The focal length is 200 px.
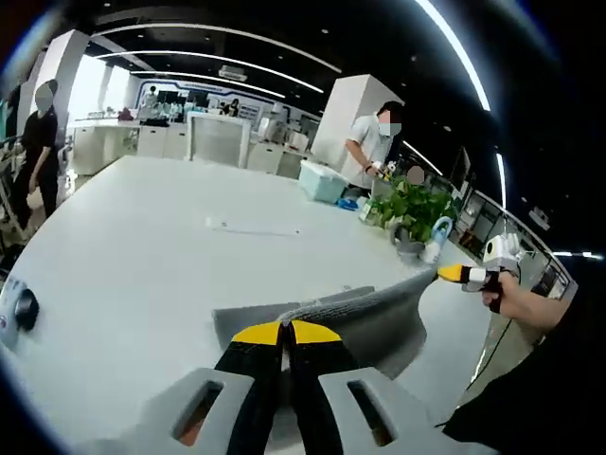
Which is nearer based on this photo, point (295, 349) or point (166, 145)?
point (295, 349)

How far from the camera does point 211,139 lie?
1.034m

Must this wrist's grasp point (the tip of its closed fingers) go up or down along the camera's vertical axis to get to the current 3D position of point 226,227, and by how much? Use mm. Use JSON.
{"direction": "up", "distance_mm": 59}

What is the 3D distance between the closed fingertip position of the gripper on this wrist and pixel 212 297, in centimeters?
19.7

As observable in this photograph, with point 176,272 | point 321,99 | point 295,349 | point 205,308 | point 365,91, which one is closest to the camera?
point 295,349

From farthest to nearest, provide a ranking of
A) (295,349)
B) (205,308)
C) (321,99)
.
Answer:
(321,99) → (205,308) → (295,349)

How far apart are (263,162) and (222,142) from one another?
5.154 ft

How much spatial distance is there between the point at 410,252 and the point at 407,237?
9.3 centimetres

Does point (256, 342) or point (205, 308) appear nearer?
point (256, 342)

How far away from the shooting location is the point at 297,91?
483.6 centimetres

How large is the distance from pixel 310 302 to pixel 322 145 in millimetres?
3650

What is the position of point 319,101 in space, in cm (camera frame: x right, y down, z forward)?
(74.7, -372.3, 492.4)

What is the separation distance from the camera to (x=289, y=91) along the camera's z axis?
16.059ft

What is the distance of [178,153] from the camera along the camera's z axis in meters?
2.059

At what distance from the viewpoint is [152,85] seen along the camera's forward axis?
3.504 meters

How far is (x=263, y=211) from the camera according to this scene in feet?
1.968

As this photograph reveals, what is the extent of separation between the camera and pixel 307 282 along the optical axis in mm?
380

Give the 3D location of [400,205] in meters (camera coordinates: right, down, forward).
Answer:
(0.427, -0.103, 0.723)

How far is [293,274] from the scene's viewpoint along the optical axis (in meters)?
0.388

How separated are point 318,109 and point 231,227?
5.913 metres

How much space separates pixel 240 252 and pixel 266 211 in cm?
23.9

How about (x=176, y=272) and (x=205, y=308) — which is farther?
(x=176, y=272)

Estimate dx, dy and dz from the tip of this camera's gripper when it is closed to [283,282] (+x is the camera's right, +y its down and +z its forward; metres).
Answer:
(-0.016, 0.043, 0.234)

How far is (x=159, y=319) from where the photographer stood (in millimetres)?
200

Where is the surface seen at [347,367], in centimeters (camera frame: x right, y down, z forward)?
(2.0, 5.1, 6.0)

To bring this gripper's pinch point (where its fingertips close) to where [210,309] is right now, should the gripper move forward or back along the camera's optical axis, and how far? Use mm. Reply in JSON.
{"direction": "forward", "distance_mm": 128}

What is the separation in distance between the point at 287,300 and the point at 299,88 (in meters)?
6.109
